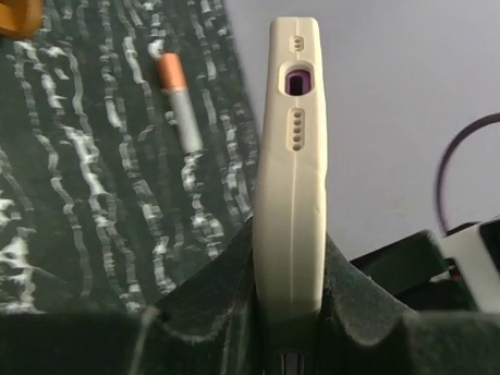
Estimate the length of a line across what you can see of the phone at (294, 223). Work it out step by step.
True size ≈ 1.3 cm
Opposite edges: (253, 223), (326, 223)
Apparent size = 326 - 253 = 73 px
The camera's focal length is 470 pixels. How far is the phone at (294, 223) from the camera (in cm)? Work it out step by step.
Distance = focal length · true size / apparent size = 470 · 1.3 / 73 = 8.4 cm
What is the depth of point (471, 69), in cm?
70.9
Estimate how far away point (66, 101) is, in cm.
40.5
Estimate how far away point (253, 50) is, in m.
0.805
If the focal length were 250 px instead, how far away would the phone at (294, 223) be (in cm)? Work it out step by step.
Distance = focal length · true size / apparent size = 250 · 1.3 / 73 = 4.5 cm
